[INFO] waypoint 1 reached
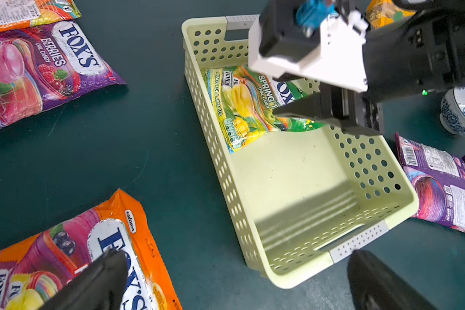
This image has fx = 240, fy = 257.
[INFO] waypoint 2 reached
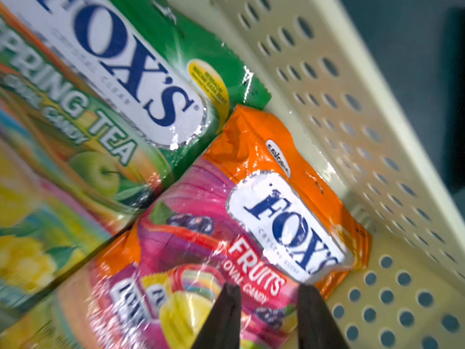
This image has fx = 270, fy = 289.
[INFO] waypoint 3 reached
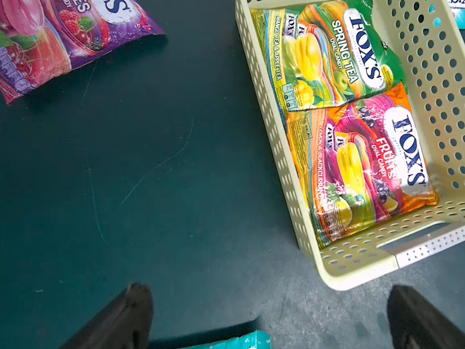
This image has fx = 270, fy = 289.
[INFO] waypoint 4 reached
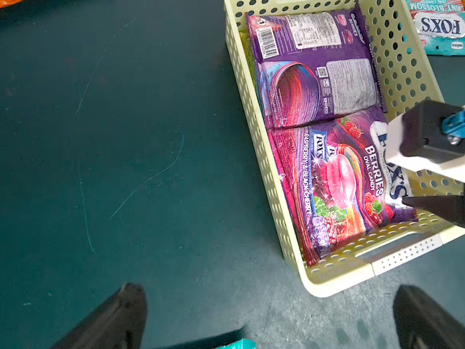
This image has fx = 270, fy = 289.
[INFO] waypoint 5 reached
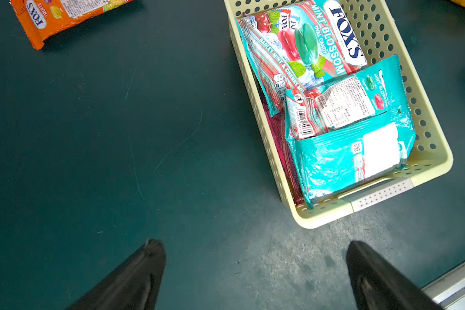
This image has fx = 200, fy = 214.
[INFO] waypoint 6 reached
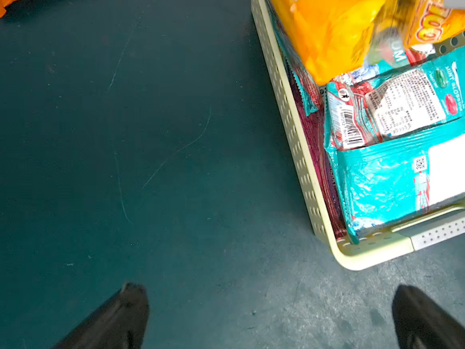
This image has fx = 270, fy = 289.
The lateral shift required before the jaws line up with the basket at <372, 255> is 0.078 m right.
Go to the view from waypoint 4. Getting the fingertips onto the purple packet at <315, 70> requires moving 0.050 m right, 0.026 m up and 0.244 m forward.
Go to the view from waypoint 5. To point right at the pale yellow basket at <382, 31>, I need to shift 0.175 m right and 0.092 m up.
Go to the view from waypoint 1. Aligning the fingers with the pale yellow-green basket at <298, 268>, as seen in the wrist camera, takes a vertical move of 0.107 m down.
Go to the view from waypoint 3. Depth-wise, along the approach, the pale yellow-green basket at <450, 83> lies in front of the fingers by 0.219 m.
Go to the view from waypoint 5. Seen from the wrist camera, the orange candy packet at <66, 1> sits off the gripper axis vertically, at 0.128 m up.
